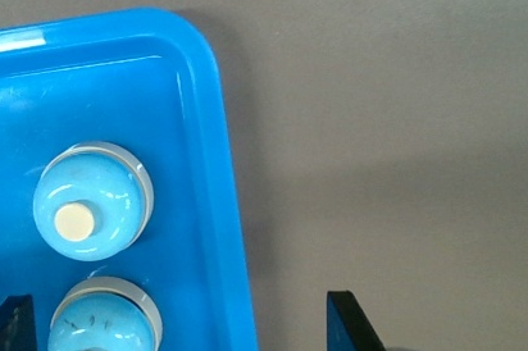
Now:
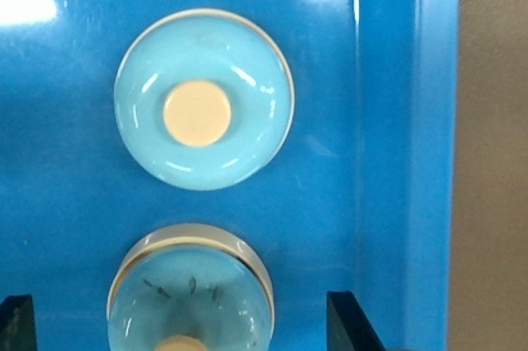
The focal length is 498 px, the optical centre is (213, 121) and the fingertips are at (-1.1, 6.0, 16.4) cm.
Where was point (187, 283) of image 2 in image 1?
[88, 319]
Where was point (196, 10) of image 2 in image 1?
[78, 148]
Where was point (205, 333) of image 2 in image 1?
[100, 350]
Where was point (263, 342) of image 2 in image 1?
out of view
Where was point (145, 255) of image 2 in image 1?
[68, 301]
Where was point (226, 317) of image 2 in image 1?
[113, 338]
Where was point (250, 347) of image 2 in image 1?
out of view
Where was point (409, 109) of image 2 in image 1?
[208, 206]
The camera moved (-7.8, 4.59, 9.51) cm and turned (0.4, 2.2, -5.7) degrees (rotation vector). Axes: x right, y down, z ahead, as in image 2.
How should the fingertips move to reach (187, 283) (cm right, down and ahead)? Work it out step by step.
Match in image 1: (88, 319)
Lens distortion: small
Without the rotation = (88, 319) rotated by (-0.4, -2.2, 5.7) degrees = (48, 311)
Disparity in x = 48 - 187 = -139 px
Pixels from centre = 48 - 213 = -165 px
Depth = (focal length * move right - pixels from centre * move ahead) / disparity = (498 * (-7.8) - (-165) * 9.51) / (-139) = (-3884.4 - (-1569.15)) / (-139) = -2315.25 / (-139) = 16.7 cm
Right of the camera = (x - centre x) * depth / focal length = (187 - 213) * 16.7 / 498 = -0.9 cm
Down from the camera = (y - centre y) * depth / focal length = (283 - 121) * 16.7 / 498 = 5.4 cm
Offset = (right, down, depth) - fingertips = (-0.9, 5.4, 16.7) - (-1.1, 6.0, 16.4) = (0.2, -0.6, 0.3) cm
Between the fingers? yes
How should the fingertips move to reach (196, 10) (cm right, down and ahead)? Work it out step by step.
Match in image 1: (78, 148)
Lens distortion: small
Without the rotation = (78, 148) rotated by (-0.4, -2.2, 5.7) degrees = (55, 137)
Disparity in x = 55 - 196 = -141 px
Pixels from centre = 55 - 213 = -158 px
Depth = (focal length * move right - pixels from centre * move ahead) / disparity = (498 * (-7.8) - (-158) * 9.51) / (-141) = (-3884.4 - (-1502.58)) / (-141) = -2381.82 / (-141) = 16.9 cm
Right of the camera = (x - centre x) * depth / focal length = (196 - 213) * 16.9 / 498 = -0.6 cm
Down from the camera = (y - centre y) * depth / focal length = (10 - 121) * 16.9 / 498 = -3.8 cm
Offset = (right, down, depth) - fingertips = (-0.6, -3.8, 16.9) - (-1.1, 6.0, 16.4) = (0.5, -9.8, 0.5) cm
Between the fingers? no
